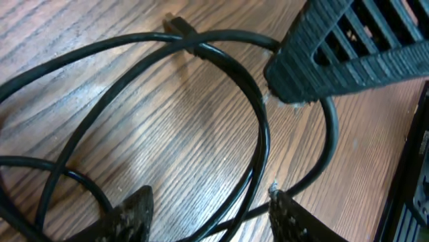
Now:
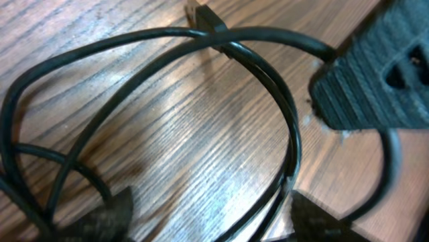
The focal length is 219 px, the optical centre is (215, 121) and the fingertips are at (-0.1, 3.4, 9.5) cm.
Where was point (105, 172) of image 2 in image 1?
[98, 177]
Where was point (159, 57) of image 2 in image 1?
[139, 62]
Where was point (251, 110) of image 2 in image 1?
[228, 107]
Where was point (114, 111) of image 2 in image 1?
[101, 117]
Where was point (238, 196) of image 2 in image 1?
[224, 187]
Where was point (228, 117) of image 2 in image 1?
[207, 115]
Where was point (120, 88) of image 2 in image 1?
[104, 94]
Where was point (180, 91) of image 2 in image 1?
[160, 95]
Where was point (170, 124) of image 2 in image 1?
[154, 126]
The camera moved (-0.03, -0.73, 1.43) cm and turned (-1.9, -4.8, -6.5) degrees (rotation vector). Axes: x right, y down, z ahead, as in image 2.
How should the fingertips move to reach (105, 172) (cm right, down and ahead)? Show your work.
Same point in image 1: (98, 177)
Lens distortion: small
Without the rotation = (98, 177) rotated by (1.9, 4.8, 6.5) degrees = (116, 155)
Shift in y = 155 - 172 = -17 px
Pixels from centre = 155 - 121 = 34 px
Depth = (focal length * move down - pixels from centre * move ahead) / shift = (219 * (-0.73) - 34 * 1.43) / (-17) = (-159.87 - 48.62) / (-17) = -208.49 / (-17) = 12.3 cm
Right of the camera = (x - centre x) * depth / focal length = (105 - 215) * 12.3 / 219 = -6.2 cm
Down from the camera = (y - centre y) * depth / focal length = (172 - 121) * 12.3 / 219 = 2.9 cm
Offset = (right, down, depth) - fingertips = (-6.2, 2.9, 12.3) - (-0.1, 3.4, 9.5) = (-6.1, -0.5, 2.8) cm
Would closing now pinch that exact spot? no
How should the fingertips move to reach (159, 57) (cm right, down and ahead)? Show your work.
Same point in image 1: (139, 62)
Lens distortion: small
Without the rotation = (139, 62) rotated by (1.9, 4.8, 6.5) degrees = (166, 49)
Shift in y = 49 - 57 = -8 px, too small to triangulate
Depth by eye ~ 13.0 cm
Right of the camera = (x - centre x) * depth / focal length = (159 - 215) * 13.0 / 219 = -3.3 cm
Down from the camera = (y - centre y) * depth / focal length = (57 - 121) * 13.0 / 219 = -3.8 cm
Offset = (right, down, depth) - fingertips = (-3.3, -3.8, 13.0) - (-0.1, 3.4, 9.5) = (-3.2, -7.2, 3.5) cm
Would closing now pinch that exact spot? no
